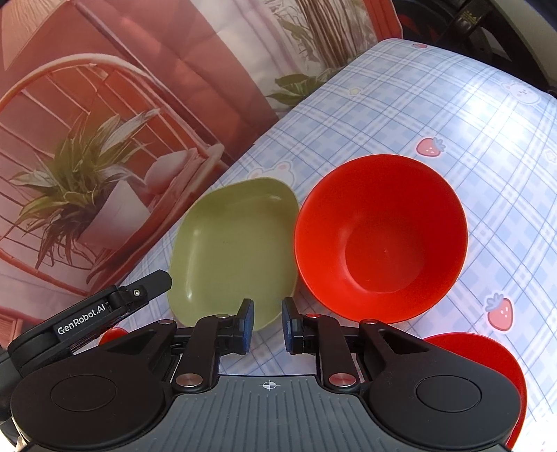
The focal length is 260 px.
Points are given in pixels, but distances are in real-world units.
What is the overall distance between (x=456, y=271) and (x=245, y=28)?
0.409 metres

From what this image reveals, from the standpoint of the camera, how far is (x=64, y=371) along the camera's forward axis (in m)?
0.047

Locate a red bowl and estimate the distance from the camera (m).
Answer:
(381, 236), 0.196 m

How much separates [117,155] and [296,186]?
0.895 feet

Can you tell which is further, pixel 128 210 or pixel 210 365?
pixel 128 210

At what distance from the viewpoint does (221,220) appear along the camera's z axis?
279 millimetres

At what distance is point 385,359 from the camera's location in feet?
0.201

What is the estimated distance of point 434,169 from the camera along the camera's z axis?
194 millimetres

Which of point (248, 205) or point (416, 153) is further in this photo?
point (248, 205)

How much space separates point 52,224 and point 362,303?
17.99 inches

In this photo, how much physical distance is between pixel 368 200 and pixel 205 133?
317 mm

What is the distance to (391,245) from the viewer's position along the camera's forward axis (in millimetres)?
190

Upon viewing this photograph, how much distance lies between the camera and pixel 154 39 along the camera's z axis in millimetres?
245

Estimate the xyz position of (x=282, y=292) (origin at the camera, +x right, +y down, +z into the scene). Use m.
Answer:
(0.013, 0.044, 0.226)

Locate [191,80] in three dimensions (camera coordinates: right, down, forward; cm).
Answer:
(-11.3, -24.2, 32.3)

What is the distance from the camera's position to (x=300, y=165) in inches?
10.67

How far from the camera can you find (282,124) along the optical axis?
318 millimetres

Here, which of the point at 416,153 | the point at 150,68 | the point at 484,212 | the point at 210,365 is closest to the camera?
the point at 210,365
